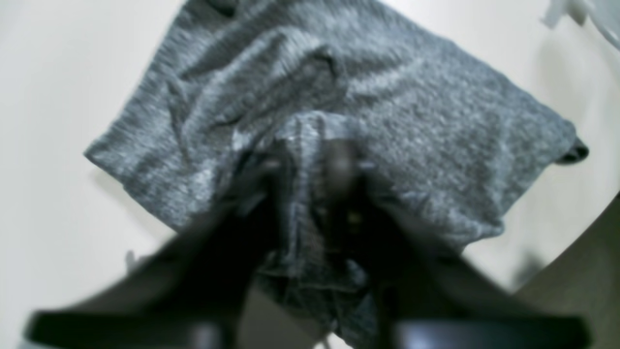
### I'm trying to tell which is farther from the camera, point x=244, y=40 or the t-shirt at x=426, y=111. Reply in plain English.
Of point x=244, y=40 and the t-shirt at x=426, y=111, the one farther from the camera is point x=244, y=40.

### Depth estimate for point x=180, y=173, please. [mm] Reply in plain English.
In camera coordinates, point x=180, y=173 has a depth of 140 millimeters.

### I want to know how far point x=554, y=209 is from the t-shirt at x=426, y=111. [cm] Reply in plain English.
The distance of point x=554, y=209 from the t-shirt at x=426, y=111 is about 12.2 centimeters.

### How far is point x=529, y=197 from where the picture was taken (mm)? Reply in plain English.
The distance between the lens and point x=529, y=197 is 166 millimeters.

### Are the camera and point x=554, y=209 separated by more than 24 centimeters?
No.

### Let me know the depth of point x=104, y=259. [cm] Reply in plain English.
In this image, the depth of point x=104, y=259 is roughly 15.8 centimeters.

